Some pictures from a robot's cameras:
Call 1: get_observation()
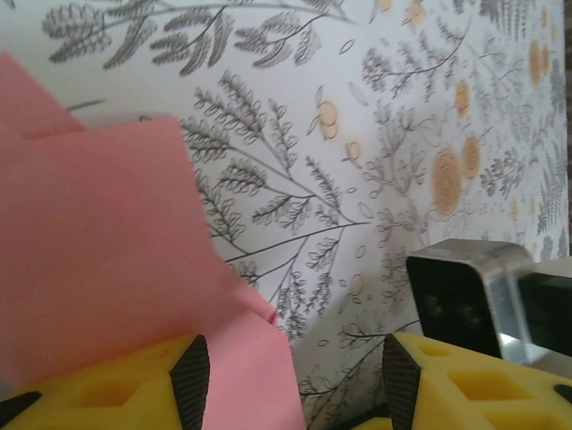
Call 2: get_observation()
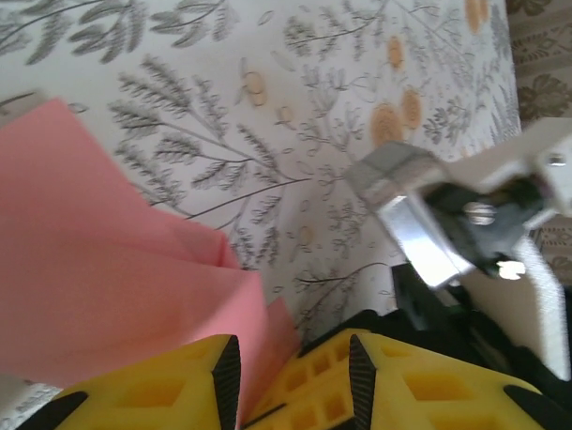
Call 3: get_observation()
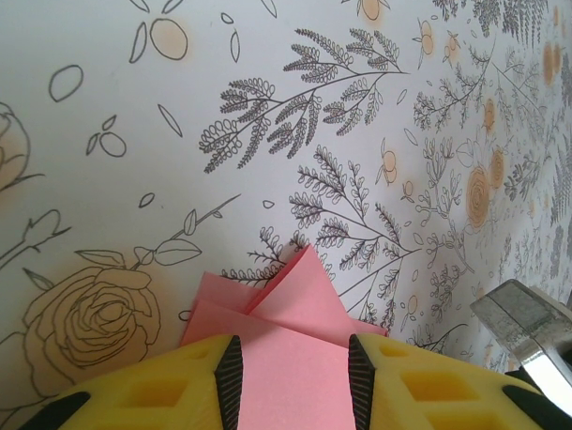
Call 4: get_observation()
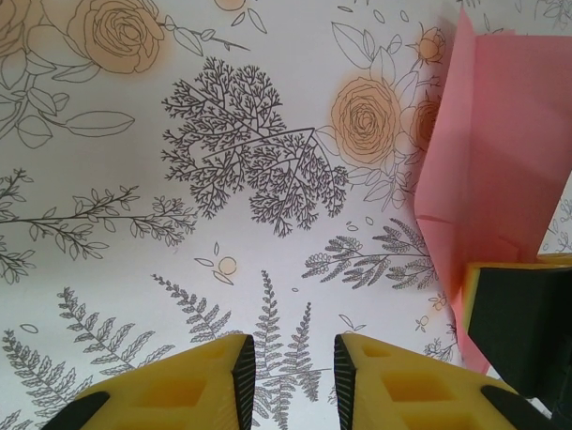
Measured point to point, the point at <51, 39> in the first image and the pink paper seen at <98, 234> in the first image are 4 cm apart.
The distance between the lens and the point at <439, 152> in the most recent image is 19 cm.
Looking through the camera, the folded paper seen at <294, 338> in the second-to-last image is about 12 cm away.
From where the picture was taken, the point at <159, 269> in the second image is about 11 cm away.
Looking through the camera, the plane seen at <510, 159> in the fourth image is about 18 cm away.
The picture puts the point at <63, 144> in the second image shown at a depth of 10 cm.
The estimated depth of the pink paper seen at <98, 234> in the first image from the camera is 8 cm.
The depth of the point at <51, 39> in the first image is 8 cm.
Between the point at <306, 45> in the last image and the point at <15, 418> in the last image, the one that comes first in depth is the point at <15, 418> in the last image.
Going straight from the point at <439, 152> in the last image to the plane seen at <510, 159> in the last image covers 3 cm.
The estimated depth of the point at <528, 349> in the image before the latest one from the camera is 13 cm.
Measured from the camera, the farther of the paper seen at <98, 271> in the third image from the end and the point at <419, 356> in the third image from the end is the paper seen at <98, 271> in the third image from the end.
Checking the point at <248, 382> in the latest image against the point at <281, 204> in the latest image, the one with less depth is the point at <248, 382> in the latest image.
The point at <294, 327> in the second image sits 16 cm from the camera.
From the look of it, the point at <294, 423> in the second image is 13 cm from the camera.
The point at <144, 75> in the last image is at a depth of 13 cm.
